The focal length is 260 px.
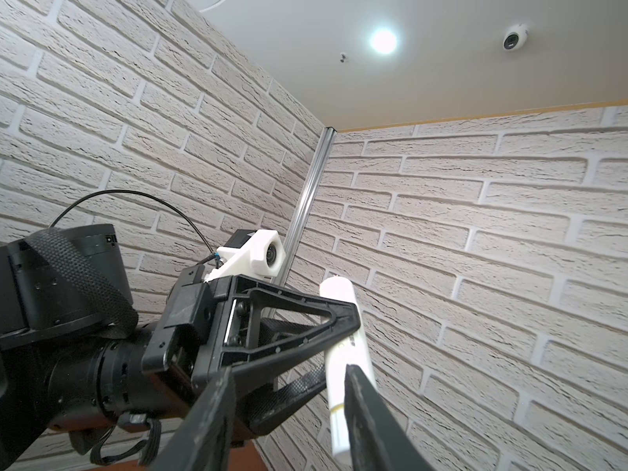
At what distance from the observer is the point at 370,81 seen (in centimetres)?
64.3

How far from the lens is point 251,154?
0.756m

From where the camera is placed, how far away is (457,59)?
0.508m

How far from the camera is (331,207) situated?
0.867 m

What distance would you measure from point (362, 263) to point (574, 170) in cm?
43.9

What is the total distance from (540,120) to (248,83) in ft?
2.195

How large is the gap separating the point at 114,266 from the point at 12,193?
49.0 centimetres

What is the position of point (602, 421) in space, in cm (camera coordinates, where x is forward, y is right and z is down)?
(42.2, 40.8, 24.7)

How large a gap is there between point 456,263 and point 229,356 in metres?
0.570

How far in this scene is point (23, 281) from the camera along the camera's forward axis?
144 mm

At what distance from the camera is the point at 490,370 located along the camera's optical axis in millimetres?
512

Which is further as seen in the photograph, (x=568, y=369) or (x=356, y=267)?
(x=356, y=267)

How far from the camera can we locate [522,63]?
476 mm

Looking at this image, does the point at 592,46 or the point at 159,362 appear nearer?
the point at 159,362

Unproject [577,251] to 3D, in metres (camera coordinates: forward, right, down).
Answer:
(0.484, 0.435, 0.024)

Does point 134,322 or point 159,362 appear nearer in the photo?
point 159,362

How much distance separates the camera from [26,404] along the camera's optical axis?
0.482 feet
